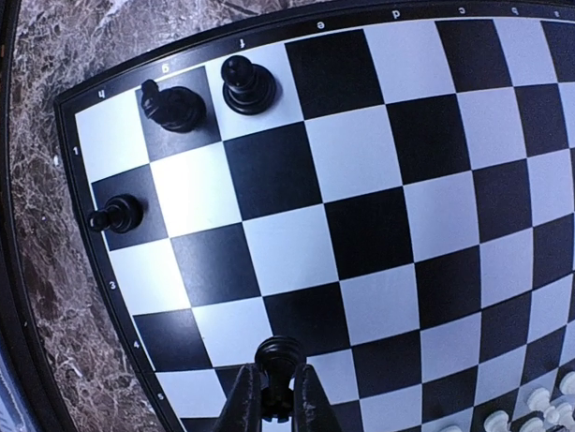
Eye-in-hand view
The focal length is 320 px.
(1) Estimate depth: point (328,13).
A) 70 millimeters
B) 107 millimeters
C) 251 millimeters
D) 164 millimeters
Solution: B
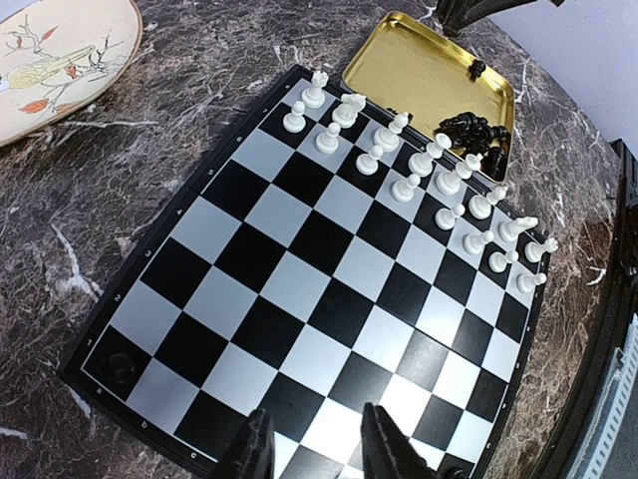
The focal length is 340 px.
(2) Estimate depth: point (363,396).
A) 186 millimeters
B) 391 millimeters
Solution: A
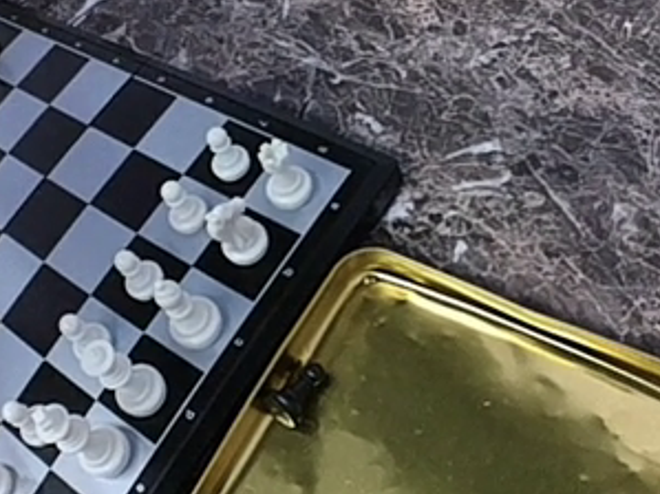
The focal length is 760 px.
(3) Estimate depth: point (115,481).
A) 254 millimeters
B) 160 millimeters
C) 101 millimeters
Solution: A
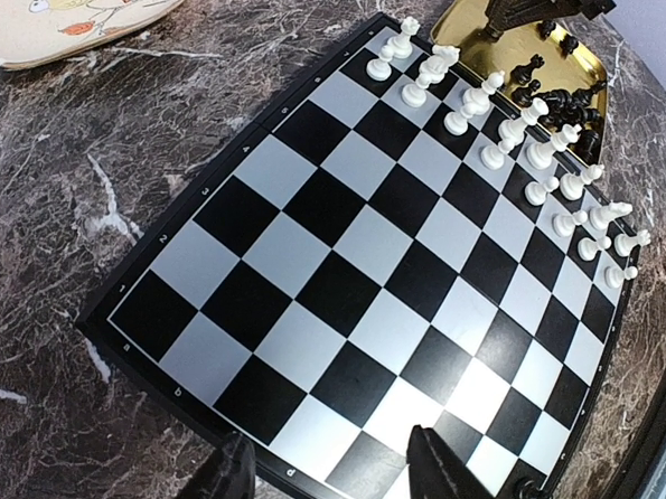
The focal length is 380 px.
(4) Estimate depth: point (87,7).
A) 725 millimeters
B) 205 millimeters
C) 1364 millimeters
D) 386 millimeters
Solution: B
